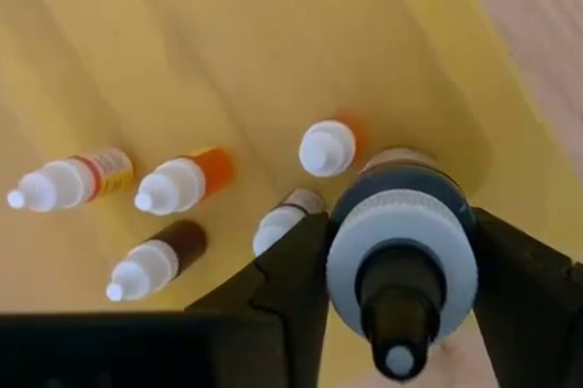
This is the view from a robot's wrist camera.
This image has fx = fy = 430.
Is it false that the small bottles seen at (157, 209) is closer to the camera than the food coloring bottle seen at (400, 258)? Return JSON.
Answer: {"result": "yes"}
To grab the small bottles seen at (157, 209), should the gripper move toward the left or right side of the image? Return JSON.
Answer: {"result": "left"}
To get the small bottles seen at (157, 209) sliding toward the food coloring bottle seen at (400, 258), which side of it do I hit, right or left, camera view? Return JSON.
Answer: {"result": "left"}
